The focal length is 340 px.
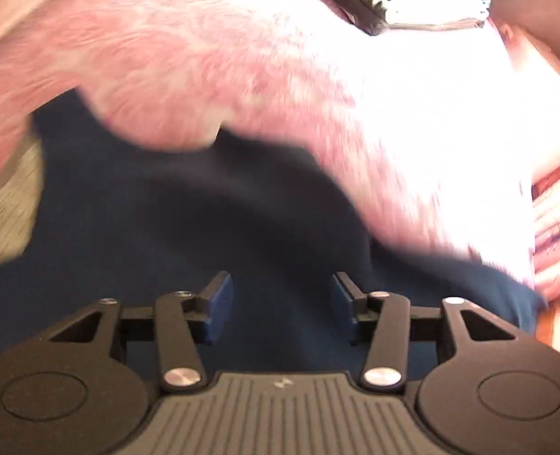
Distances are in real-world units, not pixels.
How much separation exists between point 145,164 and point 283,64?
8.76 inches

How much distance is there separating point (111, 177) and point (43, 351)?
10.84 inches

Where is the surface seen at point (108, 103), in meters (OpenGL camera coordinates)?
(-0.200, 0.140, -0.341)

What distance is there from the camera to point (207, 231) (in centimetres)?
27.6

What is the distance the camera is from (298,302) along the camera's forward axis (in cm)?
25.5

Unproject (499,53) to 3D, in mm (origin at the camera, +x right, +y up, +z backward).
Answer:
(464, 355, -537)

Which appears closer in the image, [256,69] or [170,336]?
[170,336]

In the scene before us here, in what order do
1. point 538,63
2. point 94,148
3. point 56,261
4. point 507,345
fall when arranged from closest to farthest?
point 507,345
point 56,261
point 94,148
point 538,63

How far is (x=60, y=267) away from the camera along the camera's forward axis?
0.843 feet

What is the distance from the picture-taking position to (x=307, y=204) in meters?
0.28

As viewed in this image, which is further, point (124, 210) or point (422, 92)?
point (422, 92)

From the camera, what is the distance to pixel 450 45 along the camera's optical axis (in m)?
0.50

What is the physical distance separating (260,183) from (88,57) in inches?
12.68

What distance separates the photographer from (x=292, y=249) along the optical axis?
0.872 ft

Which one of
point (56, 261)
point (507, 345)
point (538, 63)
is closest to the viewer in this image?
point (507, 345)

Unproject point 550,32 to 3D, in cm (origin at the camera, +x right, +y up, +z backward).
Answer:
(73.1, 50.5, -58.2)

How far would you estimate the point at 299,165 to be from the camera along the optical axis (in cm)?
29.5

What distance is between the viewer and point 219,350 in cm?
23.0

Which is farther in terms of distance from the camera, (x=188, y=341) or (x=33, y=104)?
(x=33, y=104)

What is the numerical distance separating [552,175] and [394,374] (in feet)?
3.72

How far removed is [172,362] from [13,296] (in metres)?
0.28

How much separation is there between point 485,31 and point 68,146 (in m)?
0.82

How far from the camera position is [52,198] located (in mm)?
282
